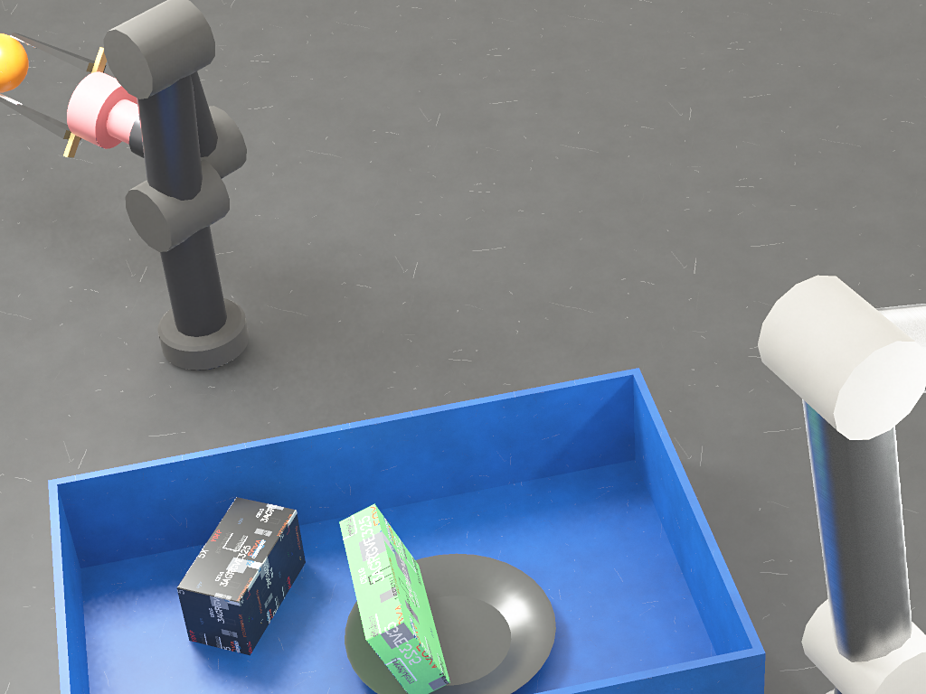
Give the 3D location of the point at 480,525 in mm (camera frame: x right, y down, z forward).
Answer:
(18, 182, 1991)

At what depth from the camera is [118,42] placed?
6.441ft

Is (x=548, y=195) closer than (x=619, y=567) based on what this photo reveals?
No

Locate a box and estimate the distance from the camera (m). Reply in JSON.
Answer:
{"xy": [393, 603], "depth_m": 1.746}

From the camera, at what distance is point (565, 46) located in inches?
107.26

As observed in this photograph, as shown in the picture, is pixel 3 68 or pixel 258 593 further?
pixel 3 68

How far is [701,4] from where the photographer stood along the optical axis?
2.789 m

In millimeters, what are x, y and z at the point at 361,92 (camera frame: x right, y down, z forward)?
(-139, -348, 2669)

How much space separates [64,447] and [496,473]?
1.592ft

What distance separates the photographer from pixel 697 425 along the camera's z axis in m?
2.091

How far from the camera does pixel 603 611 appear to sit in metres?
1.887

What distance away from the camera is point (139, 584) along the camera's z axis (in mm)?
1962

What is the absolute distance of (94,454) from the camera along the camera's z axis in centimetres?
212.5

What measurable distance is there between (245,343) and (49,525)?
0.331m

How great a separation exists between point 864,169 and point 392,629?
1024 millimetres

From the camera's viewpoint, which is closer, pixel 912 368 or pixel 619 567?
pixel 912 368

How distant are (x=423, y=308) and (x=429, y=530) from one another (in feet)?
1.228

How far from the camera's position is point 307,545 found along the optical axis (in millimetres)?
1987
